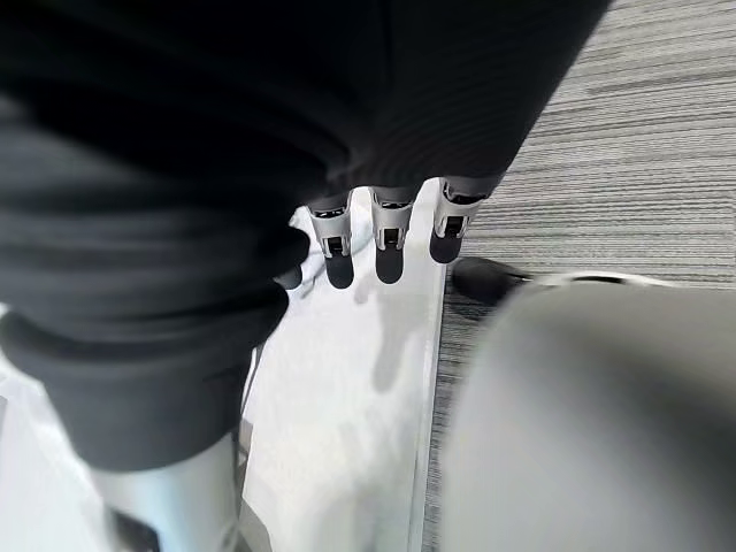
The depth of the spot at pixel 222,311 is 0.060 m.
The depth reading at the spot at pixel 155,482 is 0.073 m.
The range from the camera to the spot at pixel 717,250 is 0.485 m.
